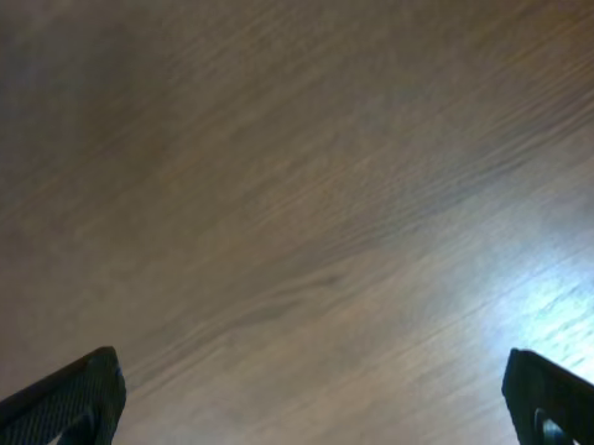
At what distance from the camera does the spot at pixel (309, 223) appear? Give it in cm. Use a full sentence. From where the picture was taken, the spot at pixel (309, 223) is about 30.0 cm away.
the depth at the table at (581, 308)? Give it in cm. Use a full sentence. From where the picture was taken, the table at (581, 308) is about 28.8 cm away.
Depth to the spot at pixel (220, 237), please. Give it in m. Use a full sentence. The spot at pixel (220, 237) is at a depth of 0.308 m.
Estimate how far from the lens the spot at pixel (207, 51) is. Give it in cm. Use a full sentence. Along the camera's viewing axis, the spot at pixel (207, 51) is 29.4 cm out.
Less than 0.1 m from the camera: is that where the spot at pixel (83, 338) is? No
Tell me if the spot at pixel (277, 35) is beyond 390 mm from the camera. No
